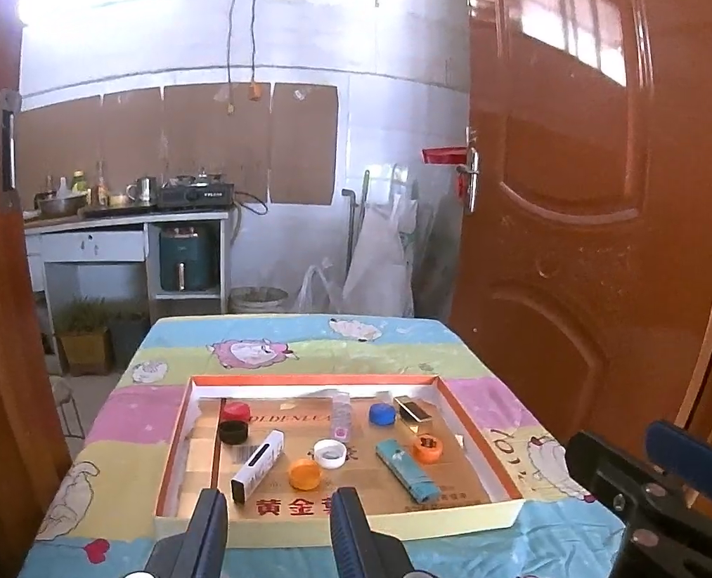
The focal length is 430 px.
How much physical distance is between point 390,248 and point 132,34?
1.779 m

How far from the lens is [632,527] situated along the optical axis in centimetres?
8.0

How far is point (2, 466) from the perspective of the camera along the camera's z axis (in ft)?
0.722

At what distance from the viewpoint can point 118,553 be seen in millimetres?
236

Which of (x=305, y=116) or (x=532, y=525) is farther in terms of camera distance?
(x=305, y=116)

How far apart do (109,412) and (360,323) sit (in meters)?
0.467

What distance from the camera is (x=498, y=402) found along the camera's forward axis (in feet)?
1.780

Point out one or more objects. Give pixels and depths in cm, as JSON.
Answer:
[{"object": "white stick", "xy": [259, 465], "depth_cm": 33.2}, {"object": "cloth-covered bench", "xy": [273, 334], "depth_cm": 68.9}, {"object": "shallow box", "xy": [490, 461], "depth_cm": 37.4}]

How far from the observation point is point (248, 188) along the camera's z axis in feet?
7.081

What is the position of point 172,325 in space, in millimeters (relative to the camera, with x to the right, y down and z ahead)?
(-313, 55, 693)

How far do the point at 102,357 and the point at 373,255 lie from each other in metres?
1.290

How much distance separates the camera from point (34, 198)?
1.856 m

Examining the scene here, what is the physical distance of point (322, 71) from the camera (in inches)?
82.39

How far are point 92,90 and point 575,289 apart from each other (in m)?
2.331

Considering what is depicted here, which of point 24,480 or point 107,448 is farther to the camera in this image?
point 107,448

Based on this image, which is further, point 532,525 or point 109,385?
point 109,385

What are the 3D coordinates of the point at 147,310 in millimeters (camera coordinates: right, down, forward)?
(-982, 71, 1891)

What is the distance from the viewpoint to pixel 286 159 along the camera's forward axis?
2165mm
